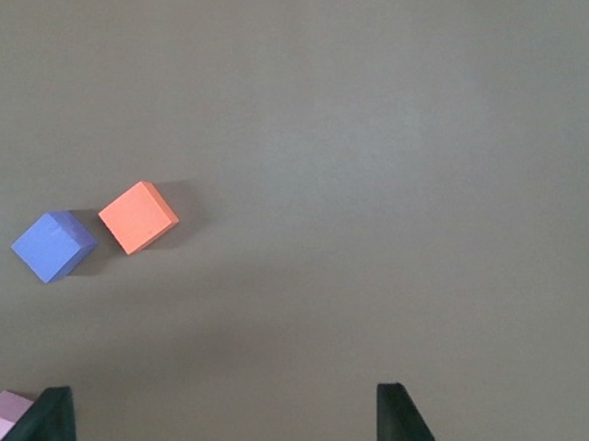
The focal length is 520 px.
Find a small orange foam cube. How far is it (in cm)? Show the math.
Location: (138, 215)
Endpoints: (114, 235), (162, 199)
Apparent span = sqrt((162 - 114)^2 + (235 - 199)^2) = 60 px
True span: about 6.8 cm
Depth = focal length * true span / apparent span = 520 * 6.8 / 60 = 58.9 cm
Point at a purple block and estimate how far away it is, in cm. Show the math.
Location: (52, 247)
Endpoints: (31, 267), (79, 221)
Apparent span = sqrt((79 - 31)^2 + (267 - 221)^2) = 66 px
True span: about 7.5 cm
Depth = focal length * true span / apparent span = 520 * 7.5 / 66 = 59.1 cm
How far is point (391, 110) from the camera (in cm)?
63.4
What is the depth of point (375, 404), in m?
0.636
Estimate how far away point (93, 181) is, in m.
0.643
